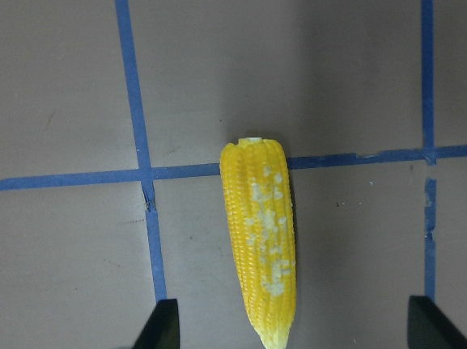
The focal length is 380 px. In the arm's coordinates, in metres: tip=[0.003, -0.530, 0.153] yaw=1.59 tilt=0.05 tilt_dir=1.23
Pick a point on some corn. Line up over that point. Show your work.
Corn: at (252, 166)
Going straight down, the gripper lands at: (271, 230)
Offset right in the image ≈ -0.013 m
Offset up in the image ≈ 0.047 m
Image right, in the arm's axes = (cos(yaw), sin(yaw)) = (cos(1.59), sin(1.59)) = (-0.019, 1.000)
Image up, in the arm's axes = (-sin(yaw), cos(yaw)) = (-1.000, -0.019)
Move = offset right × image right + offset up × image up = -0.013 × (-0.019, 1.000) + 0.047 × (-1.000, -0.019) = (-0.047, -0.014) m
Target = tip + move = (0.003, -0.530) + (-0.047, -0.014) = (-0.044, -0.544) m
Distance to move = √((-0.047)² + (-0.014)²) = 0.049 m
Already lined up (within 0.02 m)? 0.049 ≥ 0.02, so no
